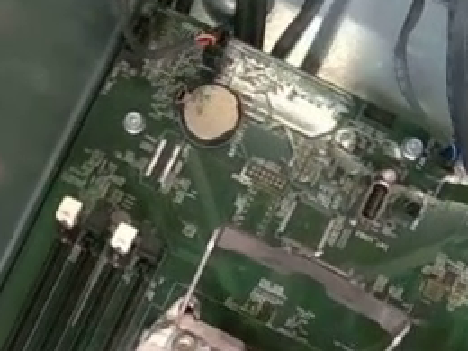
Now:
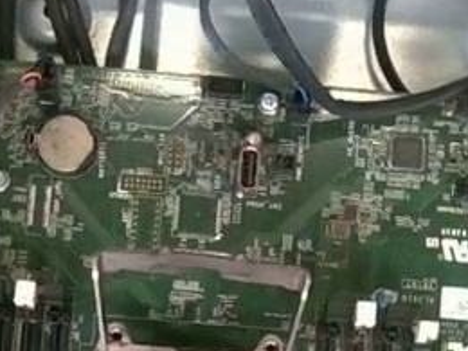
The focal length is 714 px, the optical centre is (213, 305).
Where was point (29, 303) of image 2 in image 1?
[124, 247]
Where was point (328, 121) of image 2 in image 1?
[461, 185]
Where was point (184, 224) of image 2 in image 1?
[290, 229]
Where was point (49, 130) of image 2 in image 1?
[200, 94]
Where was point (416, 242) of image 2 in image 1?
out of view
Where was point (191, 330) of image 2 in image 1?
[259, 330]
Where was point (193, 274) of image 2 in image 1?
[281, 279]
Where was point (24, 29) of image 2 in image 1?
out of view
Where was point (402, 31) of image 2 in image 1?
out of view
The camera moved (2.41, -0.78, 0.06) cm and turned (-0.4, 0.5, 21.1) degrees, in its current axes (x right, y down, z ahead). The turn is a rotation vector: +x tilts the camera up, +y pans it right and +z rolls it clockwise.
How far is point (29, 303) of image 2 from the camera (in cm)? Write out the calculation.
Same point in image 1: (124, 247)
Lens distortion: small
With the camera's turn undone = (124, 247) rotated by (0.4, -0.5, -21.1) degrees = (102, 279)
Parallax in x = 102 - 29 = 73 px
Pixels from centre = 102 - 213 = -111 px
Depth = (focal length * move right - pixels from centre * move ahead) / parallax = (714 * 2.41 - (-111) * 0.06) / 73 = (1720.74 - (-6.66)) / 73 = 1727.4 / 73 = 23.7 cm
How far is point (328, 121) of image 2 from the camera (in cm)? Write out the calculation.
Same point in image 1: (461, 185)
Lens distortion: small
With the camera's turn undone = (461, 185) rotated by (0.4, -0.5, -21.1) degrees = (394, 100)
Parallax in x = 394 - 328 = 66 px
Pixels from centre = 394 - 213 = 181 px
Depth = (focal length * move right - pixels from centre * move ahead) / parallax = (714 * 2.41 - 181 * 0.06) / 66 = (1720.74 - 10.86) / 66 = 1709.88 / 66 = 25.9 cm
